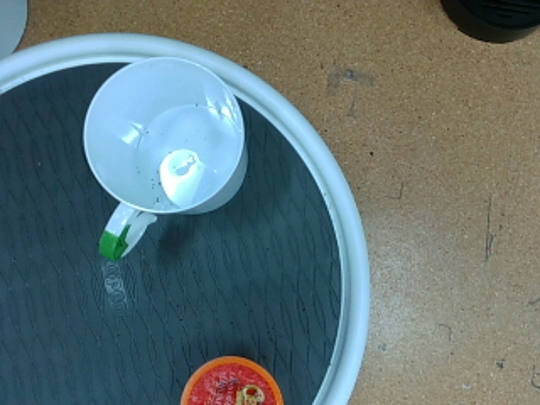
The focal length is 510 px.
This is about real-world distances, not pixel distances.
Q: What is the direct line distance between pixel 410,178 and pixel 432,333?
A: Approximately 5.7 in
Q: What is the direct line distance between pixel 88,333 and pixel 313,51?
A: Approximately 13.2 in
Q: What is the direct line distance between pixel 431,289 and pixel 68,166?
A: Approximately 13.2 in
Q: distance camera pixel 491,280
A: Approximately 19.2 in
Q: Is pixel 88,333 at a shallower depth than pixel 313,51?
A: Yes
Q: Which lies at a shorter distance from the camera: pixel 431,289 or pixel 68,166?
A: Pixel 68,166
Q: Check whether the distance from the camera to pixel 410,178 exceeds 37 in.
A: No
Q: How far away from the viewer does pixel 432,333 sit?
A: Approximately 18.9 in
